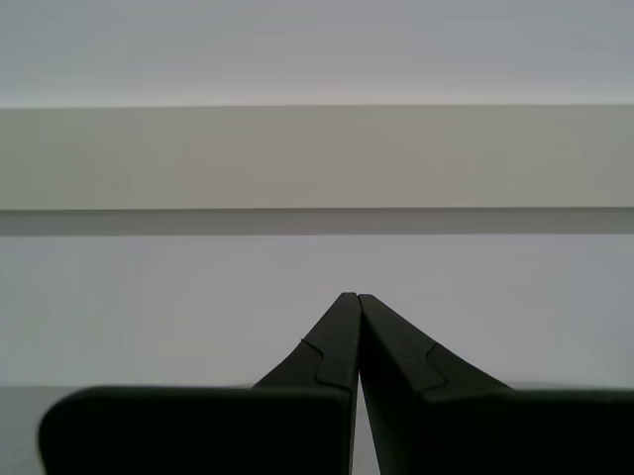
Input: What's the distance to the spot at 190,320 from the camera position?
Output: Approximately 53 cm
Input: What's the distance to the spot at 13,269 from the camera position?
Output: Approximately 51 cm
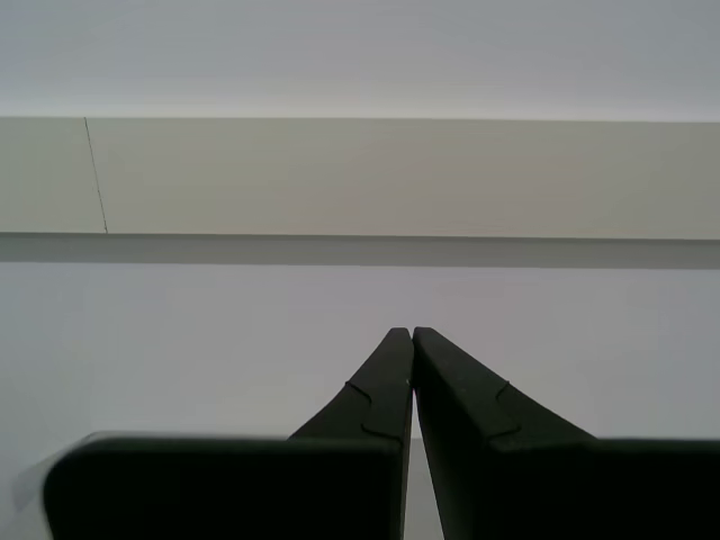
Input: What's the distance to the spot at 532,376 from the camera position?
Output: Approximately 53 cm
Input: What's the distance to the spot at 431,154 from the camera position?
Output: Approximately 42 cm
